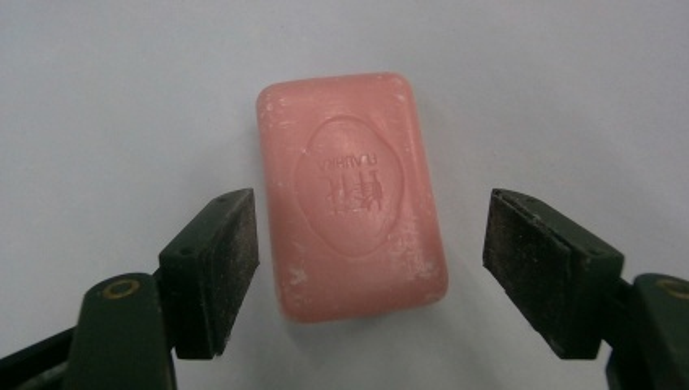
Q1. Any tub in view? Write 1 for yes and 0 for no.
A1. 0

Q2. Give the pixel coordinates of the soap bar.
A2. (350, 195)

